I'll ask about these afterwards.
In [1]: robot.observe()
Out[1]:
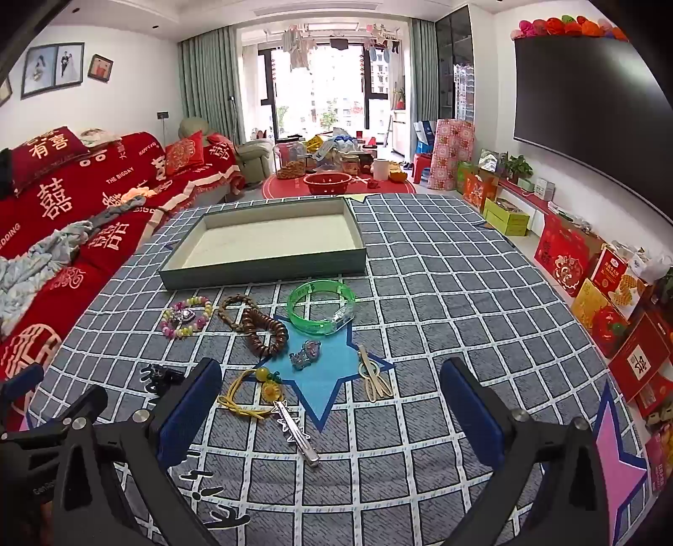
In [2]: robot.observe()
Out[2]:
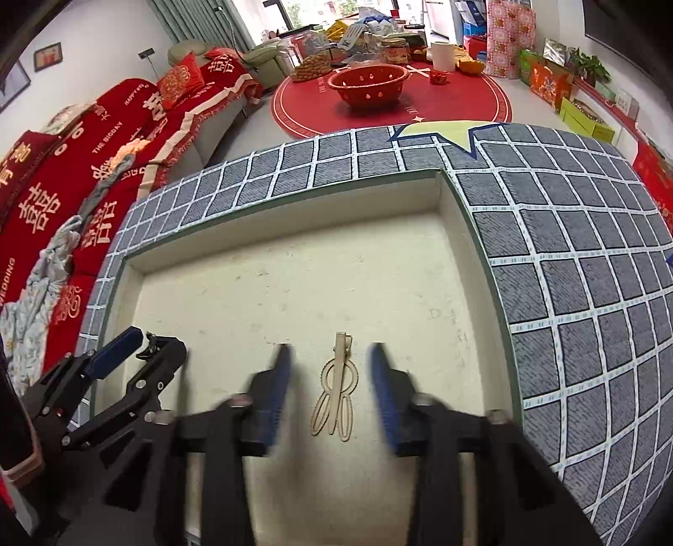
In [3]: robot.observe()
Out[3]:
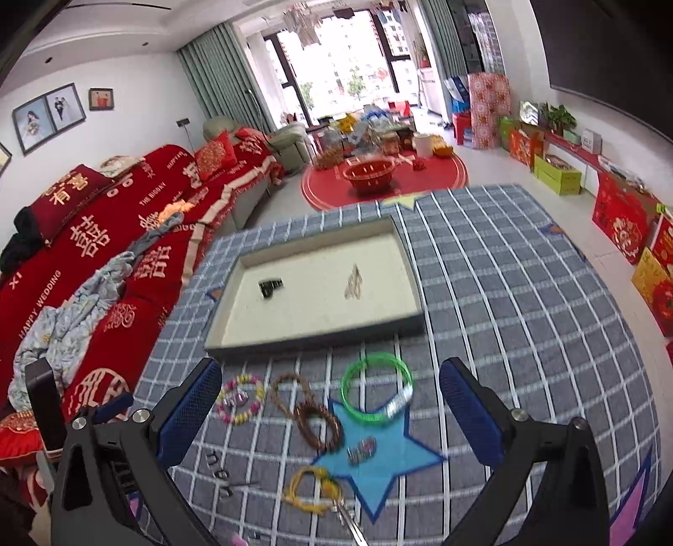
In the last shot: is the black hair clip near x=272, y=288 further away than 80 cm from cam Nope
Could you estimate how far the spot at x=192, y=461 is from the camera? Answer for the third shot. 23.2 cm
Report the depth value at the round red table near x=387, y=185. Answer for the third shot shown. 80.5 cm
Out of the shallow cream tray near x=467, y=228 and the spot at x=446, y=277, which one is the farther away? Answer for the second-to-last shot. The spot at x=446, y=277
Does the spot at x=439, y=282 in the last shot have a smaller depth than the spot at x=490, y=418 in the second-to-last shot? Nope
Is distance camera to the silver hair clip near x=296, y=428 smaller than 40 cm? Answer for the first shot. Yep
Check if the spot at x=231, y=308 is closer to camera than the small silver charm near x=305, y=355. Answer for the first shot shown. Nope
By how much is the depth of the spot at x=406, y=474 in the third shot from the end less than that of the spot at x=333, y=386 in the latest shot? 12.4 cm
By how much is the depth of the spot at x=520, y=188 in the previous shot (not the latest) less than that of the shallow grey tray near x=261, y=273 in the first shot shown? 17.3 cm
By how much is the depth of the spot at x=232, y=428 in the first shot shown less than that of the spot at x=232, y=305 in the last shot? 23.7 cm
